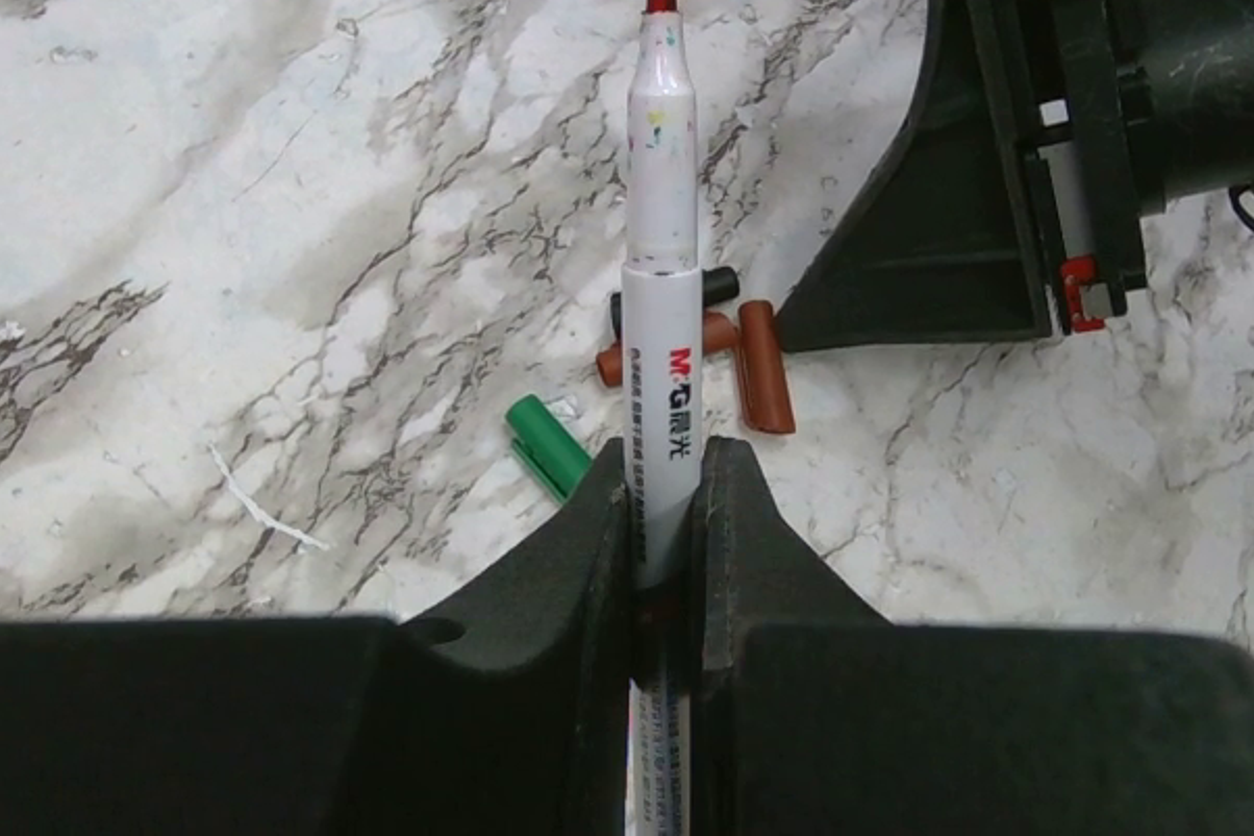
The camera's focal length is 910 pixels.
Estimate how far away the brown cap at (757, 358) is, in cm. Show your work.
Real size ≈ 4.1 cm
Endpoints: (746, 302), (772, 433)
Apparent size = √((772 - 746)² + (433 - 302)²) = 134 px
Distance from the camera = focal length · real size / apparent size = 910 · 4.1 / 134 = 27.8 cm
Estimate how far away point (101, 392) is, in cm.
24.0
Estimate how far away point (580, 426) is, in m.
0.264
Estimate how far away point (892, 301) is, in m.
0.255
